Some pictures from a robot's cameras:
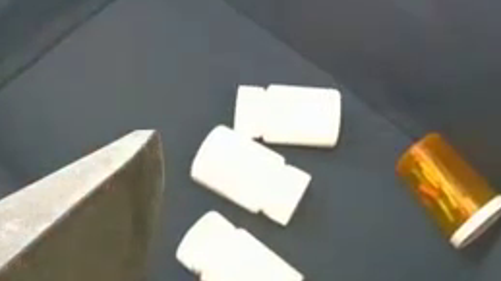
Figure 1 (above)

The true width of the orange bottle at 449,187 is 4.3 cm.
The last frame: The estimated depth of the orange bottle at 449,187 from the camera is 41.5 cm.
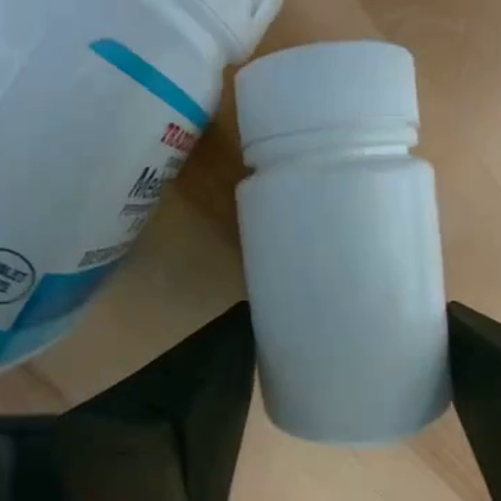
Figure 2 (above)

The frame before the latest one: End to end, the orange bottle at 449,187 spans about 7.4 cm.
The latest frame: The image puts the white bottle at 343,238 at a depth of 8.1 cm.
